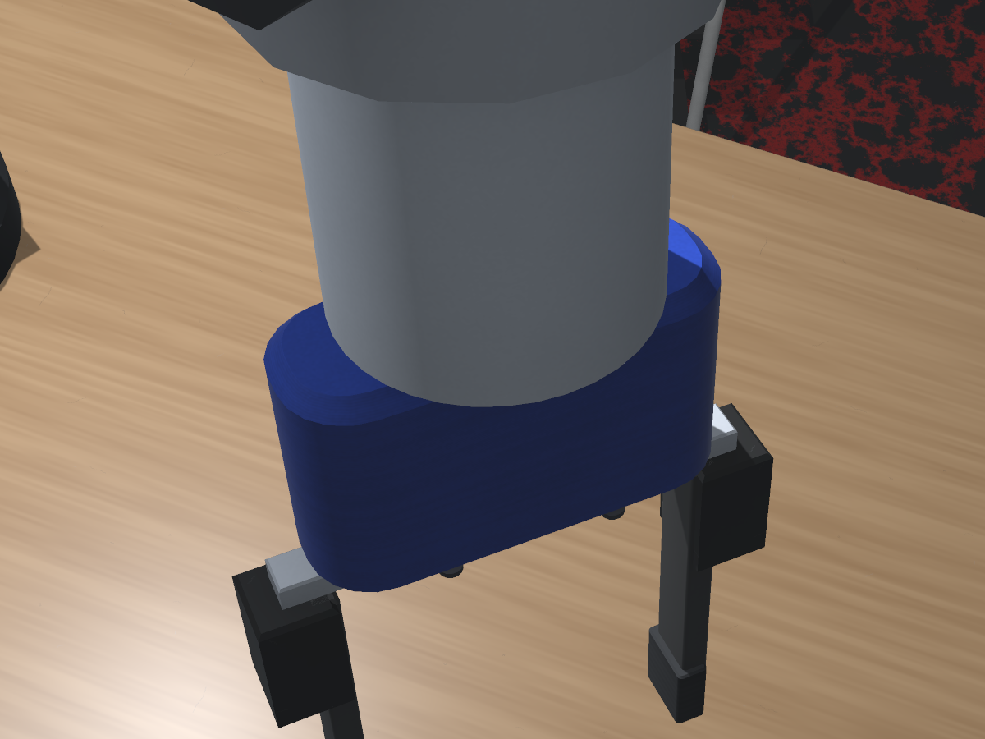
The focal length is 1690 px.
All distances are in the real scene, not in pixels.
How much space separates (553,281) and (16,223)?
0.583 m

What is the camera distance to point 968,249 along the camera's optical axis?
0.814 meters

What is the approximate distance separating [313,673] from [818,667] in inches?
16.13

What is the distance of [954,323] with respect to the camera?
0.791 meters

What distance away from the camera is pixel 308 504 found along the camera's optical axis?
0.301 metres

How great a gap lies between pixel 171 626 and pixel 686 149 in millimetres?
345

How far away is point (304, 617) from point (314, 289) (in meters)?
0.481

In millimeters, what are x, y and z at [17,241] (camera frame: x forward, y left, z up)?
(793, 223, 60)

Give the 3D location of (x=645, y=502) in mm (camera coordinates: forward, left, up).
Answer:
(737, -67, -58)

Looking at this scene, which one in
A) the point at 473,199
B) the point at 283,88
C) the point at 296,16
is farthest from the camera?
the point at 283,88

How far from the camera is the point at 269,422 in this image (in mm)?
753

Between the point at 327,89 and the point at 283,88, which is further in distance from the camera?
the point at 283,88

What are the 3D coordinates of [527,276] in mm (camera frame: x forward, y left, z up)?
(255, -5, 14)

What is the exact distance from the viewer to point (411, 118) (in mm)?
236

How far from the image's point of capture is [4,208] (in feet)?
2.533

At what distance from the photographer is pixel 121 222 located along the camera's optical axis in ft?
2.653

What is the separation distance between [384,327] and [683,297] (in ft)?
0.191

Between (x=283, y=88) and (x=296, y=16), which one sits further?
(x=283, y=88)

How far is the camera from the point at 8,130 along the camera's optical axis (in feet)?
2.744

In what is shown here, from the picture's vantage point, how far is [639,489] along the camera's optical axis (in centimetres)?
32.3

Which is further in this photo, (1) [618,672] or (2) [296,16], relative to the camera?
(1) [618,672]

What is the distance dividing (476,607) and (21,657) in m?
0.187

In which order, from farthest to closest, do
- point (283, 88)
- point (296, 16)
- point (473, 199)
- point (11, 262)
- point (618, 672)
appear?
point (283, 88), point (11, 262), point (618, 672), point (473, 199), point (296, 16)
